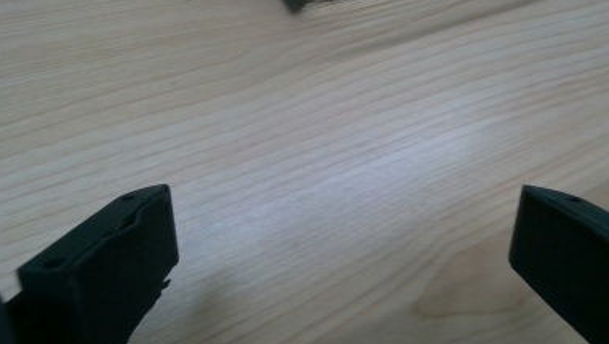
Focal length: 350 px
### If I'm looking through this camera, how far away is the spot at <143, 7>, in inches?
7

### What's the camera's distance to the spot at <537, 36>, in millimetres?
181

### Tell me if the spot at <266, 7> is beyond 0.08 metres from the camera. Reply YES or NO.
YES

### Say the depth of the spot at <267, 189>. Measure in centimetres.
13

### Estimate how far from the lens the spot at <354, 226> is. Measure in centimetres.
12

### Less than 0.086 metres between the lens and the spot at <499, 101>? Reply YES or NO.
NO

